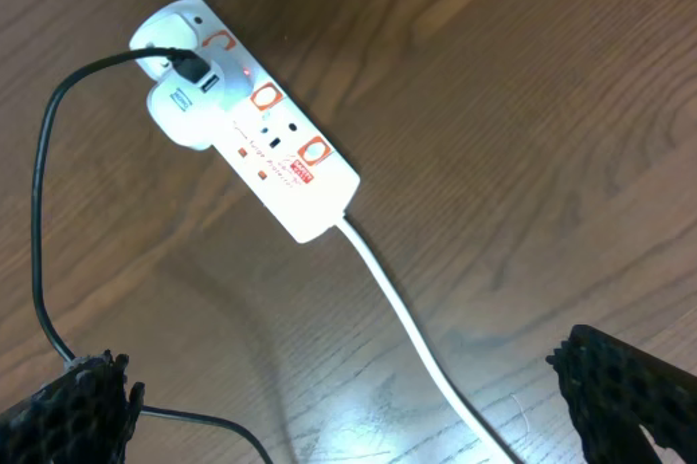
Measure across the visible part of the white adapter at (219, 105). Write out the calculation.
True span ~ 20.5 cm
Edges: (144, 23), (330, 227)
Span in pixels = sqrt((330 - 144)**2 + (227 - 23)**2) = 276 px
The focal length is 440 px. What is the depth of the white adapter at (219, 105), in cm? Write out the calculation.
Depth = focal length * true span / span in pixels = 440 * 20.5 / 276 = 32.7 cm
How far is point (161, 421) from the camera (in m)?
0.348
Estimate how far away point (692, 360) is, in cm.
31.4
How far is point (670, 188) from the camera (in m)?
0.316
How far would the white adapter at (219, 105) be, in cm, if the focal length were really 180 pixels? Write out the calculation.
Depth = focal length * true span / span in pixels = 180 * 20.5 / 276 = 13.4 cm
